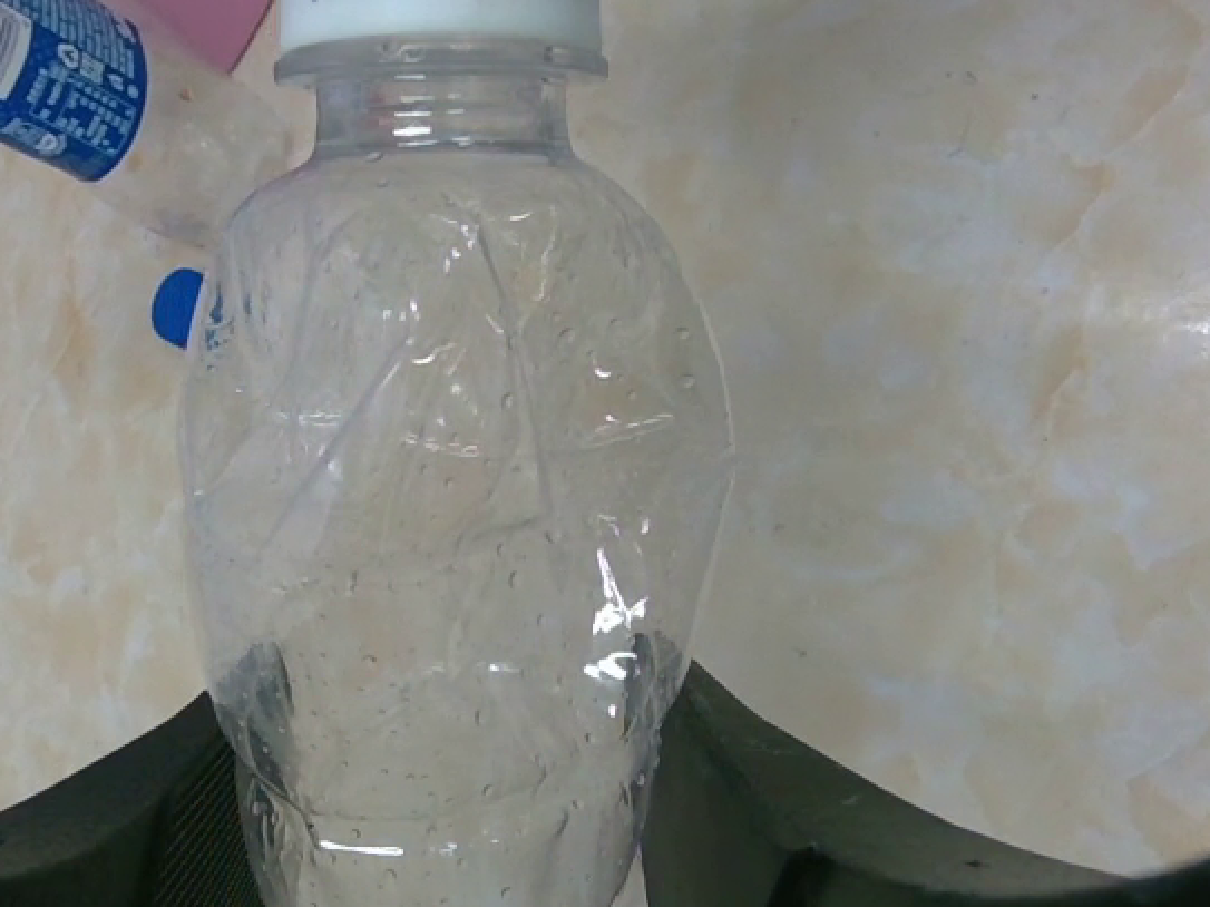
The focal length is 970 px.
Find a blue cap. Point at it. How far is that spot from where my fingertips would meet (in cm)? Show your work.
Where the fingertips would meet: at (465, 660), depth ≈ 14.9 cm
Blue cap: at (177, 295), depth ≈ 37.1 cm
Forward = object depth - fingertip depth = 37.1 - 14.9 = 22.2 cm
Right of the fingertips ≈ -11.1 cm
Down from the fingertips ≈ -11.2 cm
Straight-line distance = √(forward² + right² + down²) = √(22.2² + (-11.1)² + (-11.2)²) = 27.2 cm
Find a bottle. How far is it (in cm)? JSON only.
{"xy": [92, 94], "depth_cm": 29.5}
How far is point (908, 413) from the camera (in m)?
0.22
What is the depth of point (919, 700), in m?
0.21
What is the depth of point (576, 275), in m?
0.09
